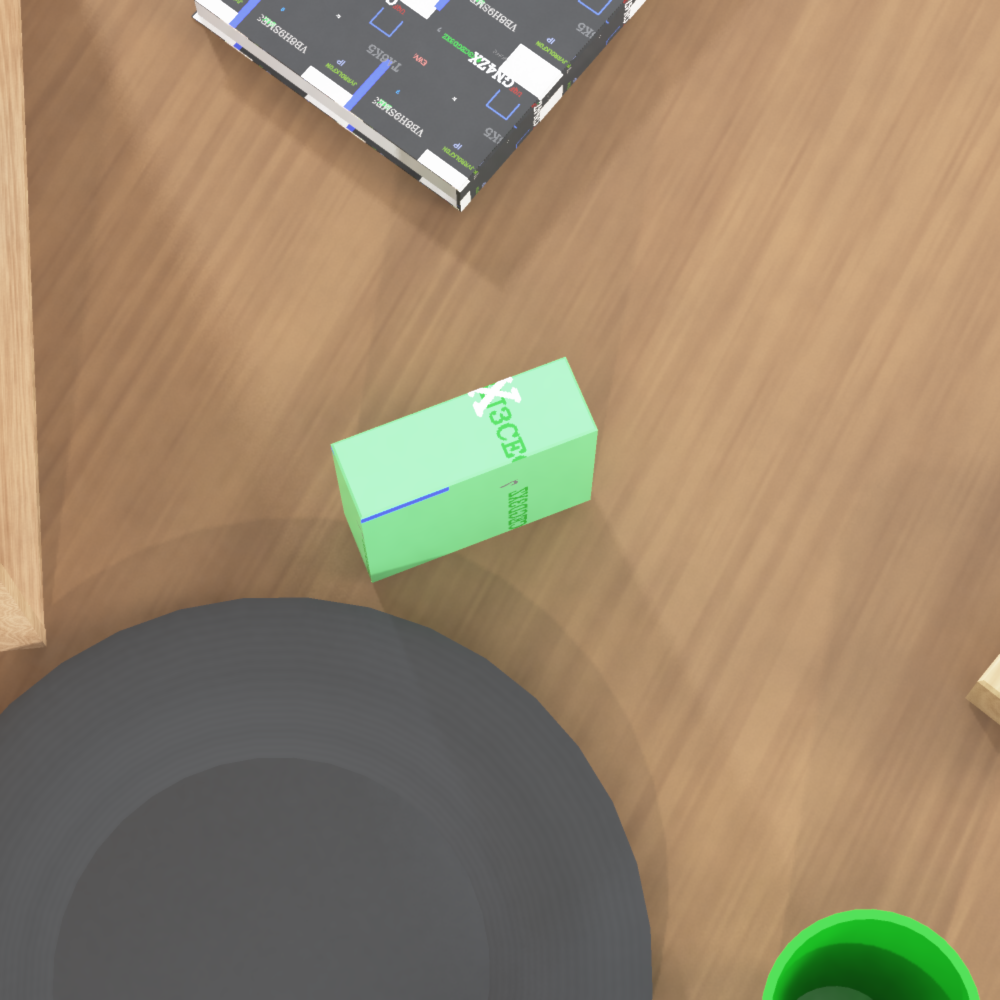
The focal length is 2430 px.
> What depth does the camera see the box at (x=467, y=469) at?
Roughly 0.800 m
> How much is the distance from the box at (x=467, y=469) to the spot at pixel (x=482, y=94)?
Roughly 0.177 m
> how far apart the spot at pixel (x=545, y=790) and the spot at pixel (x=542, y=62)
Roughly 0.276 m
> If I'm looking through this camera, how far away is the spot at pixel (x=482, y=94)?
Roughly 0.907 m
> Tell me the distance from the viewpoint to the spot at pixel (x=542, y=62).
Roughly 0.911 m
> What's the z-distance of the spot at pixel (x=159, y=858) from the camera?
Roughly 0.830 m
